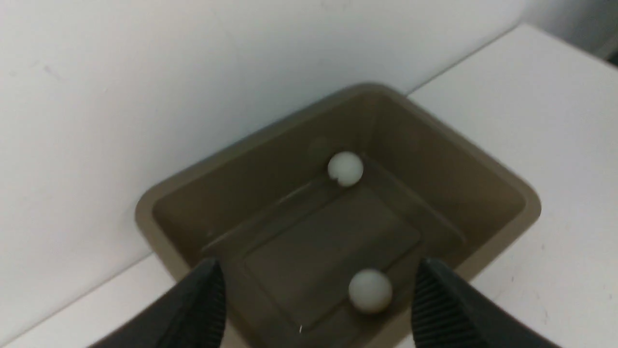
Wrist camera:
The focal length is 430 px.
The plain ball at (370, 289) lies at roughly 39.5cm from the camera.
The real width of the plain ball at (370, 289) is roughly 4.0cm.
